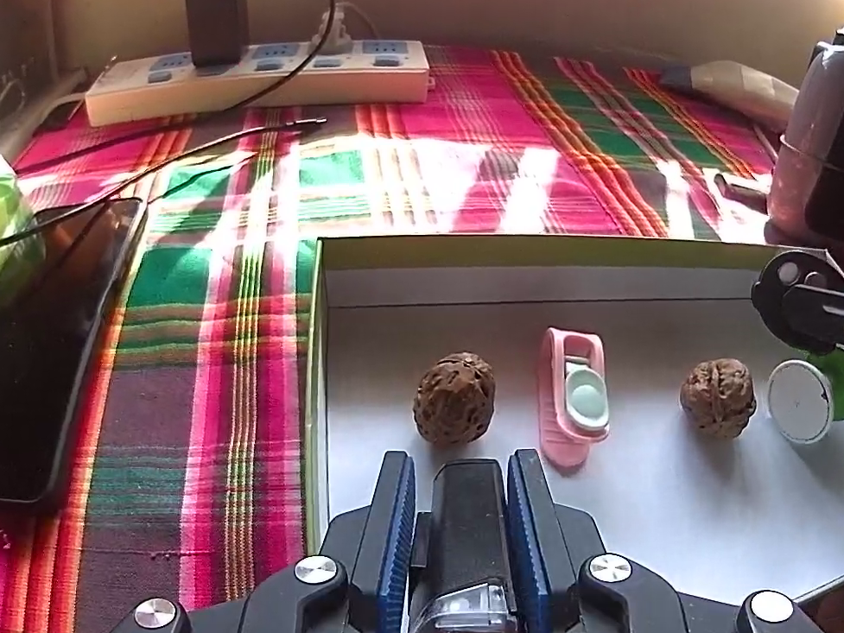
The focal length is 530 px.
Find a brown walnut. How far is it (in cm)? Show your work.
Pixel: (456, 397)
Endpoints: (453, 354), (453, 446)
Apparent size = 446 - 354 = 92 px
True size ≈ 2.8 cm
Depth = focal length · true size / apparent size = 530 · 2.8 / 92 = 16.1 cm
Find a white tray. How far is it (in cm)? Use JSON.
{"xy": [676, 272], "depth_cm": 21.8}
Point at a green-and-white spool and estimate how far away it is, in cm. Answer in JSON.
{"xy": [806, 397], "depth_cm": 17.1}
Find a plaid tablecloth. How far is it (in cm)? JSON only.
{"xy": [158, 436], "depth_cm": 15.9}
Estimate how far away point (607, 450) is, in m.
0.175
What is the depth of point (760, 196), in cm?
31.5
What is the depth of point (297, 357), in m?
0.189
